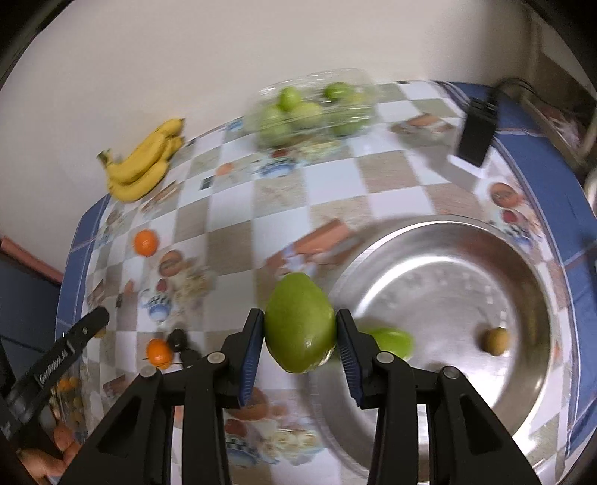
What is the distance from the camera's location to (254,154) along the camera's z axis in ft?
1.024

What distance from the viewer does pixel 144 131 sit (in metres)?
0.354

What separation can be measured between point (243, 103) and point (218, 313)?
373mm

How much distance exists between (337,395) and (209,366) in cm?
13.9

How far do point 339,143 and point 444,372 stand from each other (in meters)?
0.288

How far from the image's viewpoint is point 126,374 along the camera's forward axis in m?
0.235

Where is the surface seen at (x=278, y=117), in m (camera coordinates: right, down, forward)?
(-0.025, -0.186, 0.266)

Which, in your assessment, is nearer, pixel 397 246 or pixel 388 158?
pixel 397 246

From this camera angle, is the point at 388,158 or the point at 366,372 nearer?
the point at 366,372

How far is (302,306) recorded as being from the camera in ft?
0.344

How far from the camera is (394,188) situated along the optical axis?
229mm

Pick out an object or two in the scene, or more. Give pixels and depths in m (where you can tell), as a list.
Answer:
- big green mango (300,322): 0.101 m
- steel bowl (522,283)
- black adapter (477,130)
- small brown fruit (495,340)

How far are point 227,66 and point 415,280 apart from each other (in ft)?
1.416

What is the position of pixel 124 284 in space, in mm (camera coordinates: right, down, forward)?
(-289, 46, 300)

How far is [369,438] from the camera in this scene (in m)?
0.142

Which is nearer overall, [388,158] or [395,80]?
[388,158]

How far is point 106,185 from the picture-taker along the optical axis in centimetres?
45.1

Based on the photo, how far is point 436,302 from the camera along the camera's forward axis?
0.573 ft
